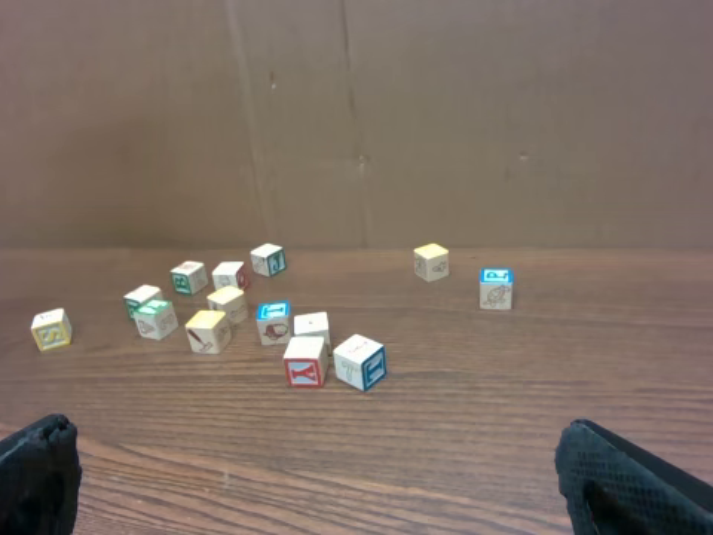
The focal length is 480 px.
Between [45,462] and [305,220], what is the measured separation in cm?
59.7

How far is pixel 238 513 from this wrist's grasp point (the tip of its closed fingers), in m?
0.24

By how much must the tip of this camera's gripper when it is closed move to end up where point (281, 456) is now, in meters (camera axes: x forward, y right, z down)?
(0.240, -0.047, 0.098)

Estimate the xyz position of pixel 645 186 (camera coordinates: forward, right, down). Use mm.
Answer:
(546, 317, -89)

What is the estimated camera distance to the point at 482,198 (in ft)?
1.95

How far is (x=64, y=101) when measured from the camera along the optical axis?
69.6 cm

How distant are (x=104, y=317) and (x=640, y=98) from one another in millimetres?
633

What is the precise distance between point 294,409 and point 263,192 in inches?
14.45

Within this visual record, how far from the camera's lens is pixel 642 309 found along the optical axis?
458 millimetres

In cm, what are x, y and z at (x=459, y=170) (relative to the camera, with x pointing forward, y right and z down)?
(58.3, 12.3, -11.6)

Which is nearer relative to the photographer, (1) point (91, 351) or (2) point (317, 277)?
(1) point (91, 351)

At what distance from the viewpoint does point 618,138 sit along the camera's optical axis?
531 millimetres

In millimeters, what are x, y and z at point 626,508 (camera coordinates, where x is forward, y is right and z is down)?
(79, 43, 39)

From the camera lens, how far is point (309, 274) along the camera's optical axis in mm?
596

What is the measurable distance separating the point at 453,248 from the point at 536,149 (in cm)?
15.2

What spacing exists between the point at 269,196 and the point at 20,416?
1.279ft

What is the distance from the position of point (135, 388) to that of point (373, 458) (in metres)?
0.23

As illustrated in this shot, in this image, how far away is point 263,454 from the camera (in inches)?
13.34

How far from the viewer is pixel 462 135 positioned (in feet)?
1.85

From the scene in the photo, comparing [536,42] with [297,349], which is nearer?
[297,349]

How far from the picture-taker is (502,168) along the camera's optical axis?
571 mm

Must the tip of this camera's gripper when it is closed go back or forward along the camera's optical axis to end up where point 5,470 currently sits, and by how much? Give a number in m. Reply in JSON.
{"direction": "back", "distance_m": 0.026}

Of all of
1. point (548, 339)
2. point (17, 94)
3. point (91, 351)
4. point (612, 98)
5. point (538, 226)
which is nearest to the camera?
point (548, 339)

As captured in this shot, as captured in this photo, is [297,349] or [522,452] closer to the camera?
[522,452]

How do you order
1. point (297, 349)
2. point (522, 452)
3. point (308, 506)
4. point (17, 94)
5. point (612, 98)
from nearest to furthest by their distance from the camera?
point (308, 506) < point (522, 452) < point (297, 349) < point (612, 98) < point (17, 94)

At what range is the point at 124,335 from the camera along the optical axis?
0.51m

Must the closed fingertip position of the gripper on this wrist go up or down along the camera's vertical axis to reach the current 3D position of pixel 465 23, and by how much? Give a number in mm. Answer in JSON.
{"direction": "up", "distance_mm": 293}
